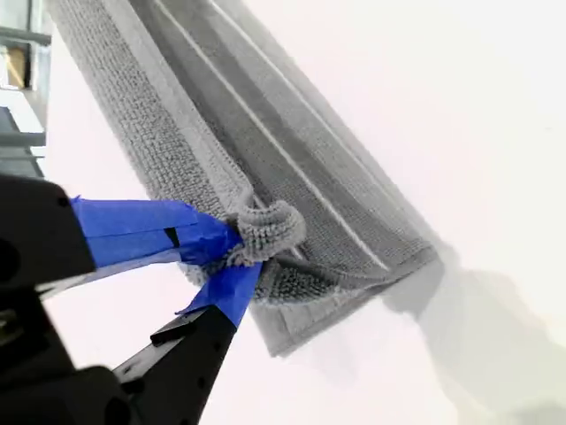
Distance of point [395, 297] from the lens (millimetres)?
201
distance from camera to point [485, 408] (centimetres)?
17.4
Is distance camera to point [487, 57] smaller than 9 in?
Yes
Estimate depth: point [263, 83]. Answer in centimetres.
22.3
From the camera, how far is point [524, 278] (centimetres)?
16.3
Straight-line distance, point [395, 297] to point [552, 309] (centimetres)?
6.6
